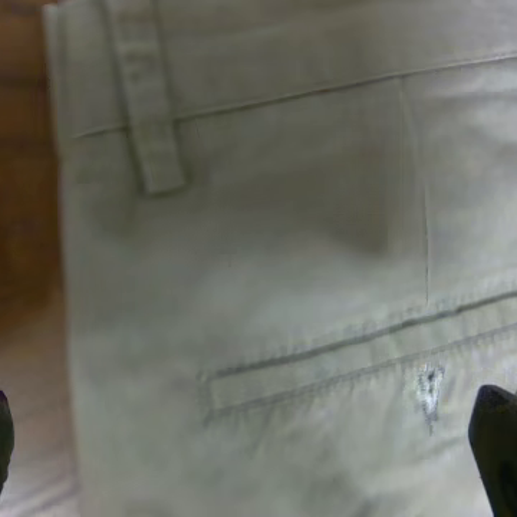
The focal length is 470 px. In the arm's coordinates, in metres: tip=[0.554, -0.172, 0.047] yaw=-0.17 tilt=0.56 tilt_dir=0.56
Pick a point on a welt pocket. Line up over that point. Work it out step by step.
Welt pocket: pixel (227, 392)
Where the gripper would land: (169, 365)
Error right in the picture: about 0.017 m
Error up in the picture: about -0.009 m
Picture right, in the arm's axes = (cos(yaw), sin(yaw)) = (cos(-0.17), sin(-0.17)) = (0.986, -0.169)
Picture up, in the arm's axes = (-sin(yaw), cos(yaw)) = (0.169, 0.986)
Move = error right * picture right + error up * picture up = 0.017 * (0.986, -0.169) + (-0.009) * (0.169, 0.986) = (0.015, -0.012) m
Target = tip + move = (0.554, -0.172) + (0.015, -0.012) = (0.569, -0.184) m
Length of the move = sqrt(0.015^2 + (-0.012)^2) = 0.019 m
Lined up to begin with (within 0.02 m)? 0.019 < 0.02, so yes
